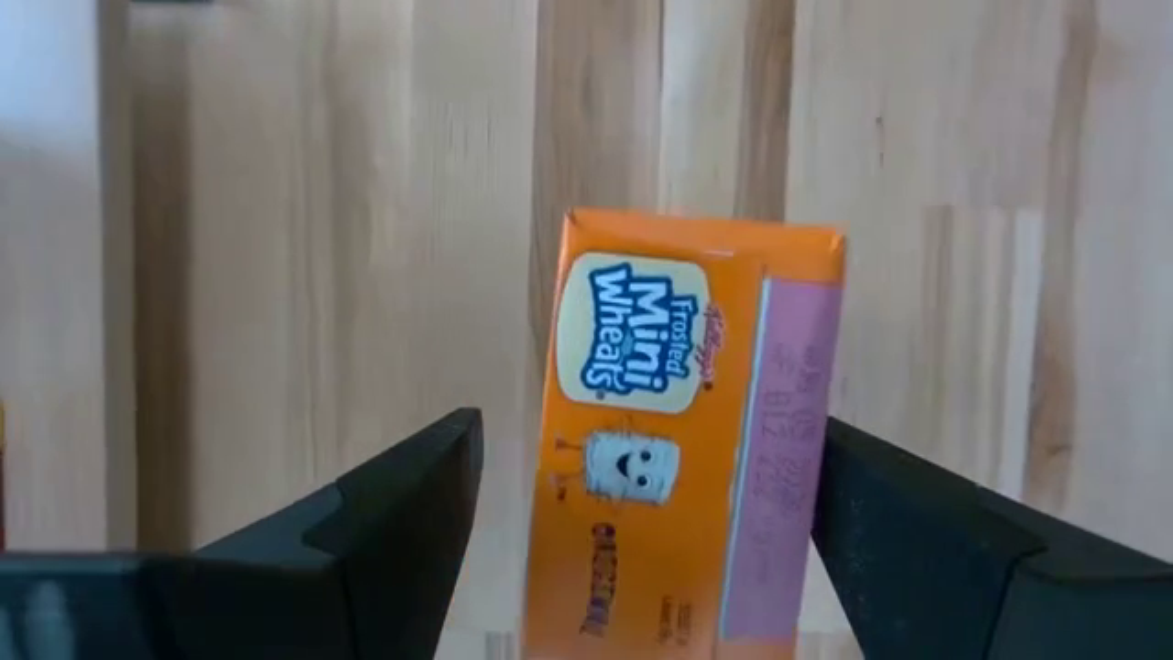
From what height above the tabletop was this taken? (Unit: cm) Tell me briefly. The camera is at 21.1 cm.
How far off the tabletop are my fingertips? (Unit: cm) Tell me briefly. The tips are 10.2 cm up.
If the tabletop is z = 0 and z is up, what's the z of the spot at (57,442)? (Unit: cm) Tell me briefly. Its height is 4.5 cm.
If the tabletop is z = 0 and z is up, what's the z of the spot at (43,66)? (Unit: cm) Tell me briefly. Its height is 4.6 cm.
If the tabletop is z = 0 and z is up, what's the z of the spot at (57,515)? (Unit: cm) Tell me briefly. Its height is 4.5 cm.
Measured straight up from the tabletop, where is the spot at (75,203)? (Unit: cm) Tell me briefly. Its height is 4.5 cm.
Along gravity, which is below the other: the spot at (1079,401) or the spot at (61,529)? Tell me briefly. It's the spot at (1079,401).
